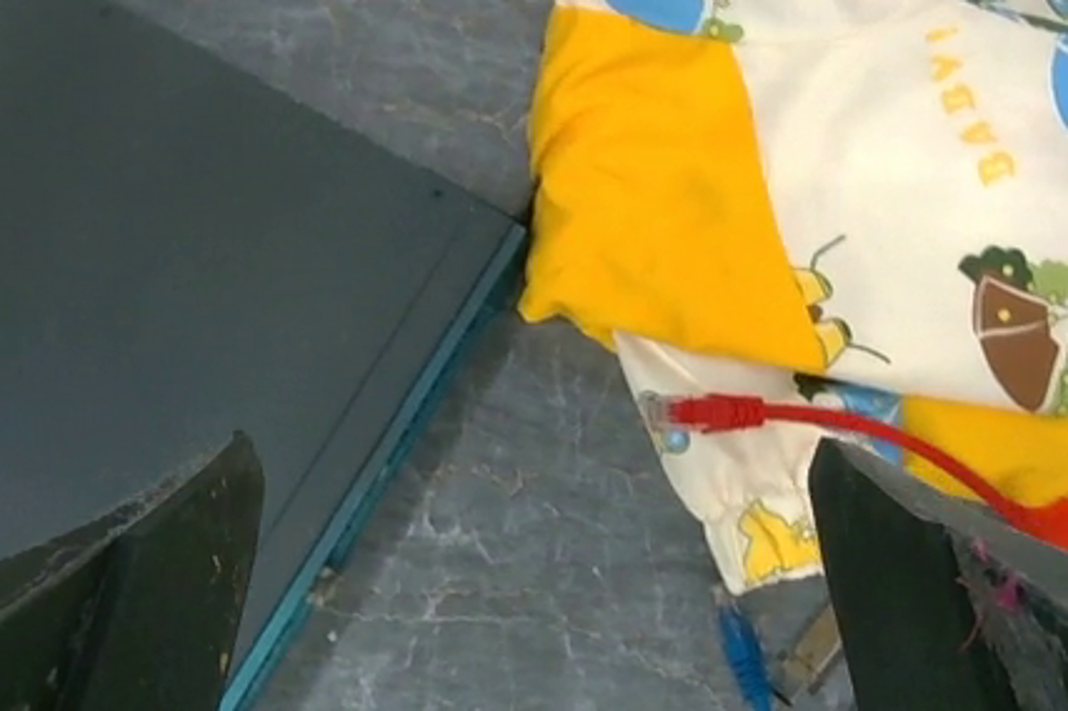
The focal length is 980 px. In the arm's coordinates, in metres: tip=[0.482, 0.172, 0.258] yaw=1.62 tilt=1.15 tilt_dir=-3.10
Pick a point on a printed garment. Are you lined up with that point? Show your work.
Printed garment: pixel (929, 201)
Spot straight below the gripper: (530, 553)
Gap right in the picture: about 0.148 m
Gap up in the picture: about 0.123 m
Picture right, in the arm's axes = (cos(yaw), sin(yaw)) = (cos(1.62), sin(1.62)) = (-0.049, 0.999)
Picture up, in the arm's axes = (-sin(yaw), cos(yaw)) = (-0.999, -0.049)
Move = gap right * picture right + gap up * picture up = 0.148 * (-0.049, 0.999) + 0.123 * (-0.999, -0.049) = (-0.130, 0.142) m
Goal = tip + move = (0.482, 0.172) + (-0.130, 0.142) = (0.352, 0.314) m
Length of the move = sqrt((-0.130)^2 + 0.142^2) = 0.193 m
Lined up (within 0.02 m)? 0.193 >= 0.02, so no
